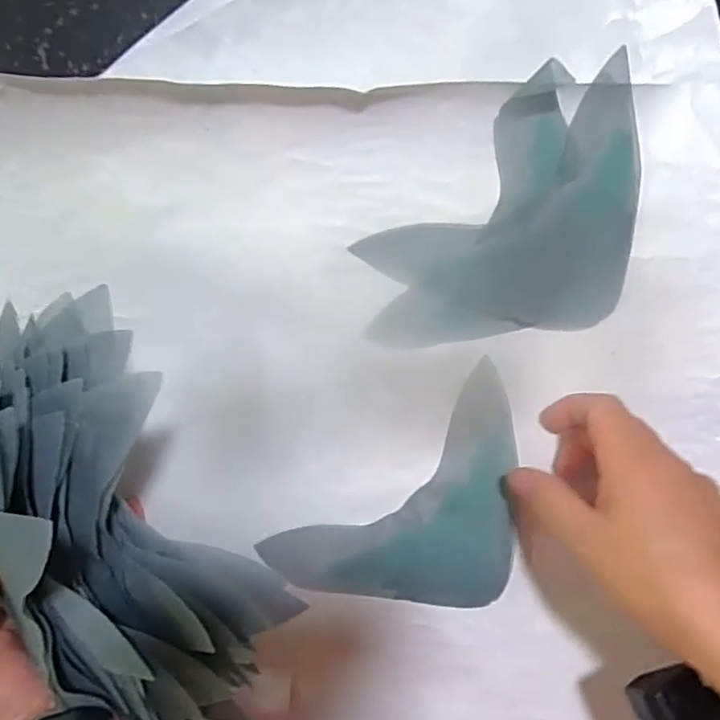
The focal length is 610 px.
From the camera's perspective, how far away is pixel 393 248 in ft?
1.18

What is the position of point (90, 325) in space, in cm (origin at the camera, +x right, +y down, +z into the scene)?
(-12.1, -1.5, 27.5)

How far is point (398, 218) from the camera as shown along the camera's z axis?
0.36 meters

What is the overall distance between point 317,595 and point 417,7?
334 millimetres

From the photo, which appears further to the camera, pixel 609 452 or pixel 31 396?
pixel 609 452

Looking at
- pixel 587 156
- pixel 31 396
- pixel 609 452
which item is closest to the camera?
pixel 31 396

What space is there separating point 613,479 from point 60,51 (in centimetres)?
38.0

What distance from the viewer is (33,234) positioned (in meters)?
0.33

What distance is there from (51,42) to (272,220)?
159 mm

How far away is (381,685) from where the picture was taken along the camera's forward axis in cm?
37.2

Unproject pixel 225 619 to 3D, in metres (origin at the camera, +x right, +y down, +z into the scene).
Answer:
(-0.061, 0.117, 0.278)

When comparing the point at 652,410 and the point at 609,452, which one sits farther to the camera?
the point at 652,410

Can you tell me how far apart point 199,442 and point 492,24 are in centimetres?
29.1

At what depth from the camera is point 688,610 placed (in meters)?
0.27

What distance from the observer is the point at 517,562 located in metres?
0.37

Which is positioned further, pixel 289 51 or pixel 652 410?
pixel 652 410

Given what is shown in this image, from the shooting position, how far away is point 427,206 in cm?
35.6

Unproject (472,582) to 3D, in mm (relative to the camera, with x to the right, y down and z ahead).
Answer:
(68, 135, 372)

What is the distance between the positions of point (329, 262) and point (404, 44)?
4.84 inches

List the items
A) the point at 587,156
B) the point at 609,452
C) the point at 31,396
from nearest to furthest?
the point at 31,396 < the point at 609,452 < the point at 587,156

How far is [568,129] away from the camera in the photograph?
349 mm

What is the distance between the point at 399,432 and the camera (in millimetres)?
381

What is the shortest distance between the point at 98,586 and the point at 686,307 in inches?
13.96
